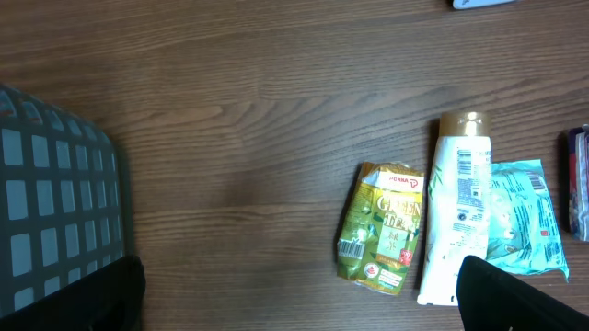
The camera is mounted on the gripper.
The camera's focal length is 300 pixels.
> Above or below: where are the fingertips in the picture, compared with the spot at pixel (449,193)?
In the picture, the fingertips are below the spot at pixel (449,193).
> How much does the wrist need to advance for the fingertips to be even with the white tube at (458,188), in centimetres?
It's 19.7 cm.
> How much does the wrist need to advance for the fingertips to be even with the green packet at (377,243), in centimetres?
It's 17.3 cm.
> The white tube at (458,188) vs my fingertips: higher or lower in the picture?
In the picture, the white tube at (458,188) appears higher than the fingertips.
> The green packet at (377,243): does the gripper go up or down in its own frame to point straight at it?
Move the gripper down.
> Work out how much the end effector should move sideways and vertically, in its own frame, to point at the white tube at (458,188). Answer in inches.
You'd move 6.7 in to the right and 3.3 in down.
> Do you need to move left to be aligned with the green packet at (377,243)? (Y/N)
N.
